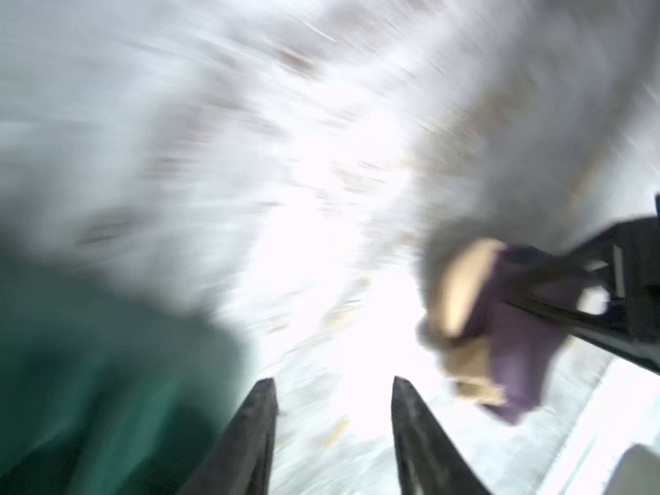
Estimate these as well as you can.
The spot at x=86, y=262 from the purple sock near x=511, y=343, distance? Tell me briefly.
Around 29.5 centimetres.
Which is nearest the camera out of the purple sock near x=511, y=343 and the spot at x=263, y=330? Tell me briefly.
The purple sock near x=511, y=343.
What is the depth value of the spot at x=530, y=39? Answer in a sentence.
The spot at x=530, y=39 sits about 22.1 centimetres away.
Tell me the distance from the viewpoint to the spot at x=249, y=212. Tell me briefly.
Close to 21.9 centimetres.
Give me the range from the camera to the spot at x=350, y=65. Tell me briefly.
Roughly 21.5 centimetres from the viewpoint.
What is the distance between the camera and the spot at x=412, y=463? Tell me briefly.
Estimated at 7.9 centimetres.
